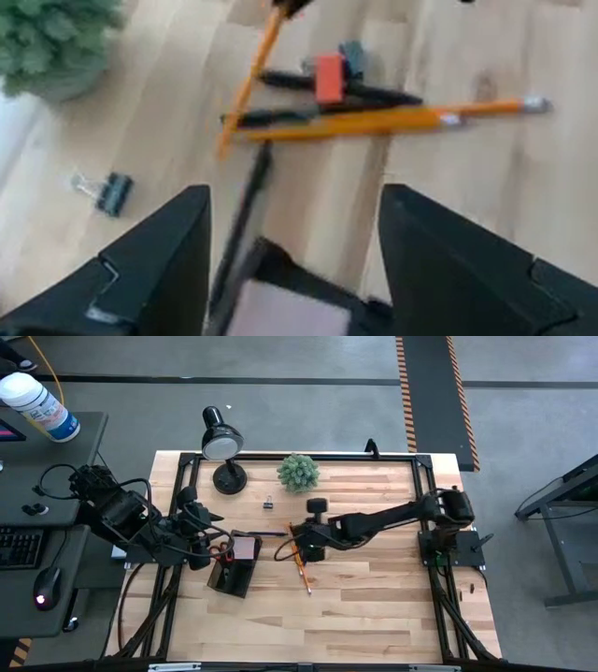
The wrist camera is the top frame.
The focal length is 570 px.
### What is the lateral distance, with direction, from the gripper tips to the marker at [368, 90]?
right: 83mm

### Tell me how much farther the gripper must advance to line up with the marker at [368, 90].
351mm

